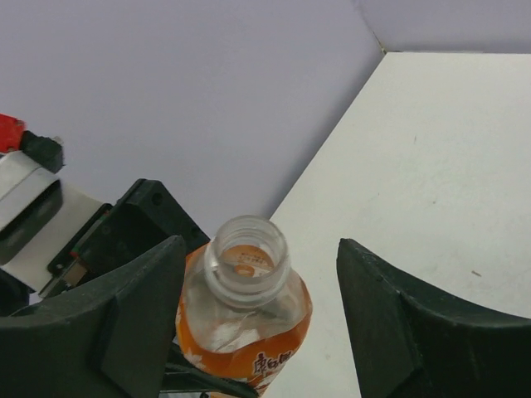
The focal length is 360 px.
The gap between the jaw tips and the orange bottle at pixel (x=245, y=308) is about 0.029 metres.
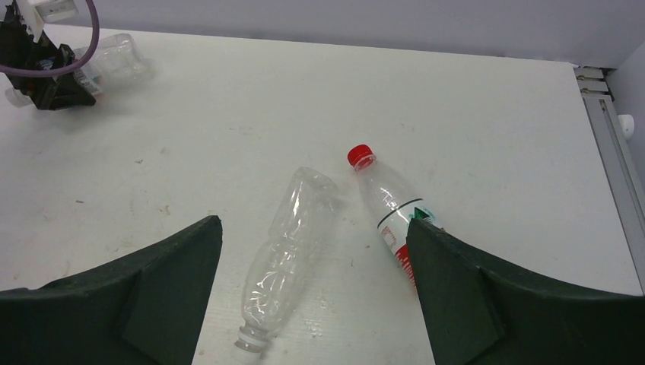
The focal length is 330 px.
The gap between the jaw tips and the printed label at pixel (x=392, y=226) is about 0.233 metres.
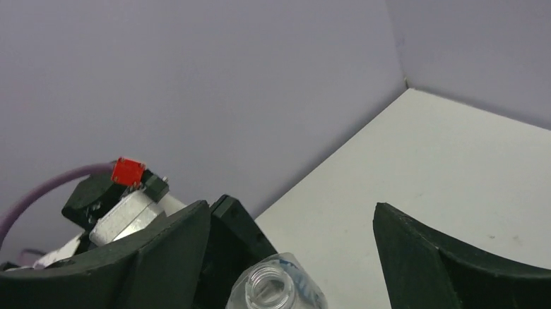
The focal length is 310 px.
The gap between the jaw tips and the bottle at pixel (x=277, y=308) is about 0.074 metres.
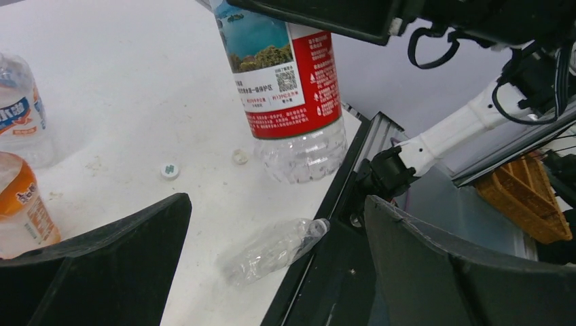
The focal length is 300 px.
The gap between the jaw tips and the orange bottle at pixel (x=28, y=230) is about 0.298 metres.
